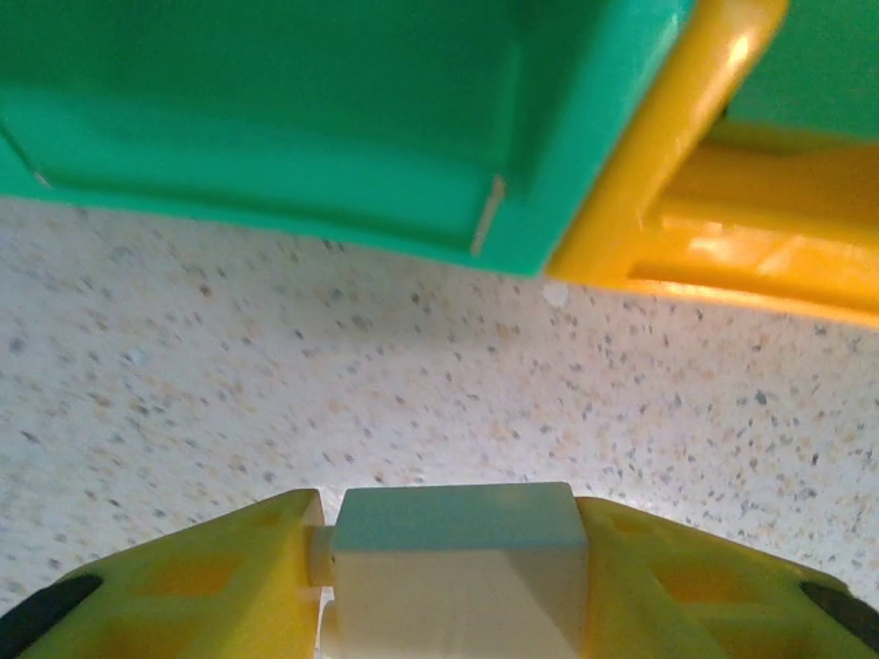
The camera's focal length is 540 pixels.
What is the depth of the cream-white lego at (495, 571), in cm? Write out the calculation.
Physical size ≈ 3.7 cm
Opposite edges: (334, 571), (587, 571)
Size in the image = 587 - 334 = 253 px
Depth = focal length · physical size / size in the image = 540 · 3.7 / 253 = 7.9 cm
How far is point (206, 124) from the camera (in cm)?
9.6
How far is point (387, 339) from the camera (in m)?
0.152
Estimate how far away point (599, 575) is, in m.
0.073
